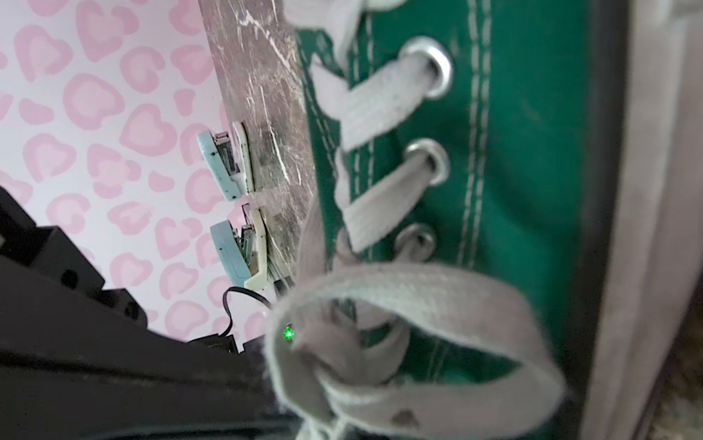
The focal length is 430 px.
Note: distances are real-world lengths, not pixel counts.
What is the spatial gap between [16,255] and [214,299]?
687 millimetres

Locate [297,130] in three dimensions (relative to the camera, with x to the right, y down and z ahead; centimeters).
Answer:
(-3.5, -5.4, 28.0)

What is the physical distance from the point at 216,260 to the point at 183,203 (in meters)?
0.114

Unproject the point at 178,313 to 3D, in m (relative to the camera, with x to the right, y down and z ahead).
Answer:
(-0.302, 0.152, 0.772)

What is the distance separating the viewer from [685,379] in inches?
3.07

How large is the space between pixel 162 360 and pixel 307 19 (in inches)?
2.80

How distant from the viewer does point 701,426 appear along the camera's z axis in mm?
78

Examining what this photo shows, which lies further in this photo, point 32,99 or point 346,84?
point 32,99

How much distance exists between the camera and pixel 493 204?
0.070m

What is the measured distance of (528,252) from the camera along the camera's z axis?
67 mm

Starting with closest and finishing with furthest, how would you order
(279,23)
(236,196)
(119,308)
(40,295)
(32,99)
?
(40,295)
(119,308)
(279,23)
(236,196)
(32,99)

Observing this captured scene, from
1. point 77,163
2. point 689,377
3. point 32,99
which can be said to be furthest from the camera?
point 77,163

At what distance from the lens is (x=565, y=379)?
6.9 cm

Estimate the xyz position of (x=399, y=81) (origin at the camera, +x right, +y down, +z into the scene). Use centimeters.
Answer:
(0.8, -2.1, 6.8)

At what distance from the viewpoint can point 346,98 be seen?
7.6cm

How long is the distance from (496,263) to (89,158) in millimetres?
694

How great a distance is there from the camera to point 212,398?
90 mm

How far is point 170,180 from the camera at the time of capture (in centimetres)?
68.7

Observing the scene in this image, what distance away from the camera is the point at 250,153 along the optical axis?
49.7 cm

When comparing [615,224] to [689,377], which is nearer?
[615,224]

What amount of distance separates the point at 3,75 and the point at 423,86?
687 millimetres

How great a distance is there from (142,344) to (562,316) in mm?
83

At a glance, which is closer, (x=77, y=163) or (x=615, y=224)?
(x=615, y=224)
